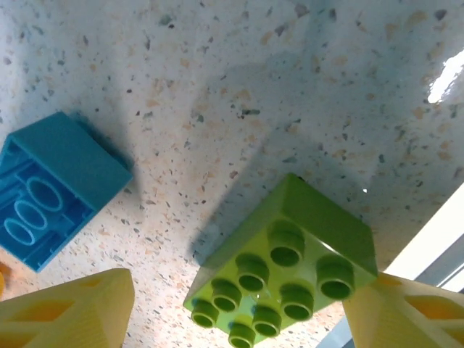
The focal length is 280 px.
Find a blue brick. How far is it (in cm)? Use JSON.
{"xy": [51, 189], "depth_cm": 9.1}
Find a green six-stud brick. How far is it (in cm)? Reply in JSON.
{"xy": [286, 268], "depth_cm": 7.9}
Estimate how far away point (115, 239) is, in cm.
13.0
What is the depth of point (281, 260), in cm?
7.6
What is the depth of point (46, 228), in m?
0.098
